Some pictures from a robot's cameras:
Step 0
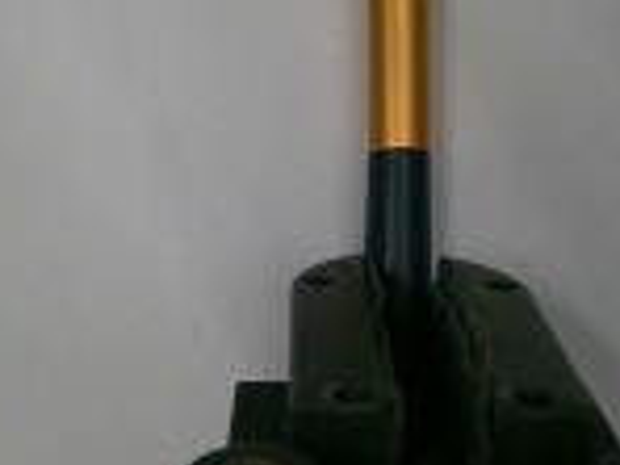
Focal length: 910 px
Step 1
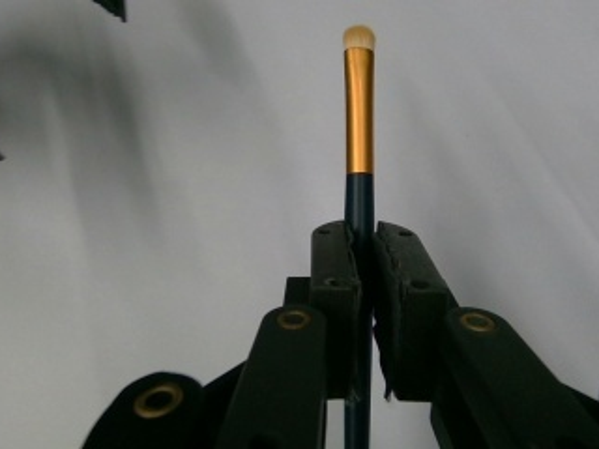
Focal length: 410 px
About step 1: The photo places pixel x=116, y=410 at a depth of 5.5 centimetres.
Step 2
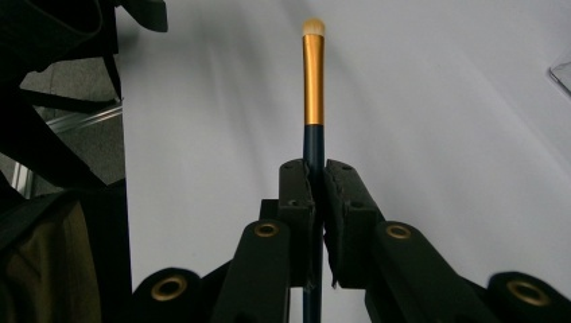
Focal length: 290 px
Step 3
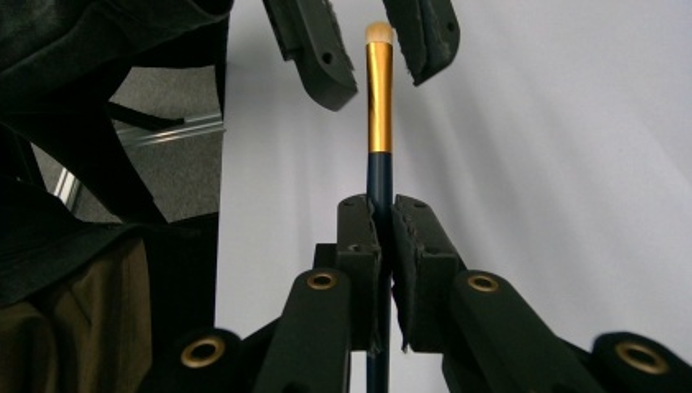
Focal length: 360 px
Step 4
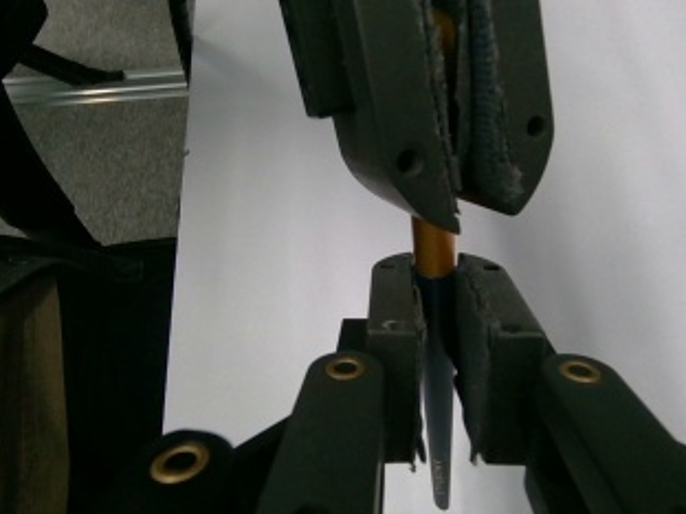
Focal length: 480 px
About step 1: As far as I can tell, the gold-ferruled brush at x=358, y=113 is 9.0 centimetres from the camera.
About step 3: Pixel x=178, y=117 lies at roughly 122.3 centimetres from the camera.
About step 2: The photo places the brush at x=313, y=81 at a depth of 9.1 centimetres.
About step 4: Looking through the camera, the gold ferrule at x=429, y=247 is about 9.2 centimetres away.
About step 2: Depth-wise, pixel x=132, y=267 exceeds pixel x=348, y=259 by 12.2 centimetres.
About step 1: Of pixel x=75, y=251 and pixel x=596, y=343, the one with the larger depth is pixel x=75, y=251.
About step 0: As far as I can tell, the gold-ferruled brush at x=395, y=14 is 11.5 centimetres from the camera.
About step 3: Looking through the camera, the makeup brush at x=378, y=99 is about 9.3 centimetres away.
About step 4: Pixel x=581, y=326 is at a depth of 20.3 centimetres.
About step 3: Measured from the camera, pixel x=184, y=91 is 129.6 centimetres away.
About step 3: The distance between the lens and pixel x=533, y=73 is 26.9 centimetres.
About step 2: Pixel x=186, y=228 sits 20.2 centimetres from the camera.
